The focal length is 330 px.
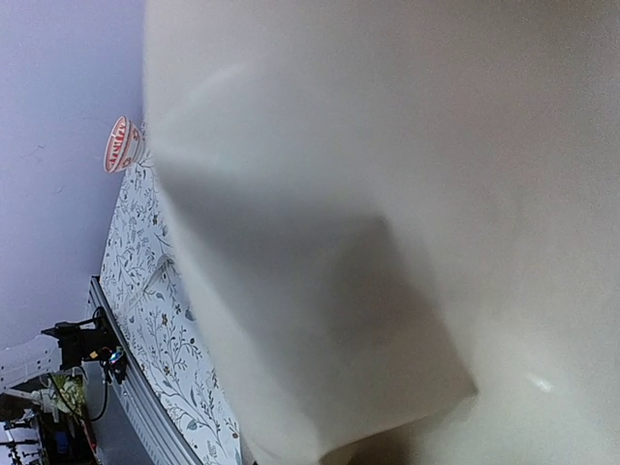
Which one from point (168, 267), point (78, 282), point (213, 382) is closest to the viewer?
point (213, 382)

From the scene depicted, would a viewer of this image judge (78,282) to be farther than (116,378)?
Yes

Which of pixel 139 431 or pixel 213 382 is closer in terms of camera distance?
pixel 213 382

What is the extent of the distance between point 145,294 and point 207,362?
19.9 centimetres

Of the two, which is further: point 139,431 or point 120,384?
point 120,384

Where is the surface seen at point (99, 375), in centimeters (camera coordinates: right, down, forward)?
(-52.1, 35.3, 64.1)

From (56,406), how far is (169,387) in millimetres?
724

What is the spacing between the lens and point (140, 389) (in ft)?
1.580

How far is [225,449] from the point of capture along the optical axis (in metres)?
0.330

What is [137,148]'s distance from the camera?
0.559 meters

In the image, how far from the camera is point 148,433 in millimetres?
454

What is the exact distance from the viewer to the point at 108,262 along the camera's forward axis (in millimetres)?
644

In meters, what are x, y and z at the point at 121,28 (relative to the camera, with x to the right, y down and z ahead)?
(-0.422, -0.448, 0.552)

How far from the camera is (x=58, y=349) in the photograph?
1.495 ft

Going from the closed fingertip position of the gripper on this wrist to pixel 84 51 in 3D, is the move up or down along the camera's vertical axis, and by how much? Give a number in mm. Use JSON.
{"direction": "up", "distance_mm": 435}

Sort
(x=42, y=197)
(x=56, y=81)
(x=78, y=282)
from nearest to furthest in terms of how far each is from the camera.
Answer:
(x=56, y=81) → (x=42, y=197) → (x=78, y=282)

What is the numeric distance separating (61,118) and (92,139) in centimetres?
9.2

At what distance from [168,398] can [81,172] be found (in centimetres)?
53.4

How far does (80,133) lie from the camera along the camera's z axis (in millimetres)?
588

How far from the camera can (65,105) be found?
0.536 metres

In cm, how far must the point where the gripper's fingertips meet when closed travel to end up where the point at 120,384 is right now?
63.5

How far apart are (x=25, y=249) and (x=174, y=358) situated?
515mm

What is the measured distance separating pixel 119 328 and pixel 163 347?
207 millimetres

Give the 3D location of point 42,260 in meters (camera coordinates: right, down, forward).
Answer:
(-0.645, 0.069, 0.606)

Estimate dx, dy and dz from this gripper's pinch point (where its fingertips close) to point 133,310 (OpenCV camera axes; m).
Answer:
(-0.322, 0.090, 0.429)

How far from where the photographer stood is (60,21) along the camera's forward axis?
0.447m
